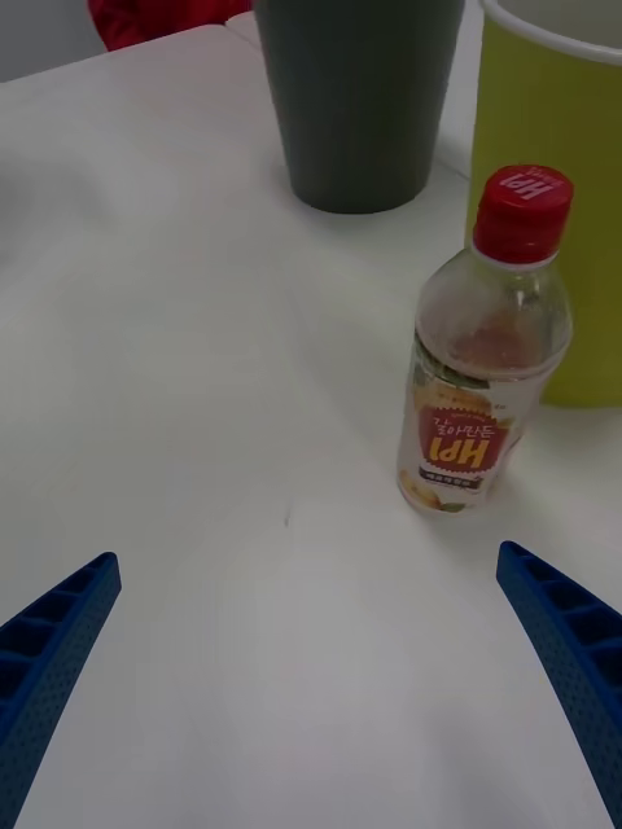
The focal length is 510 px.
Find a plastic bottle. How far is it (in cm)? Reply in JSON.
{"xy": [486, 338], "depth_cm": 20.4}
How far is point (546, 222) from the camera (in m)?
0.171
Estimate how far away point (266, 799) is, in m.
0.236
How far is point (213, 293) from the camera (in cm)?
46.7
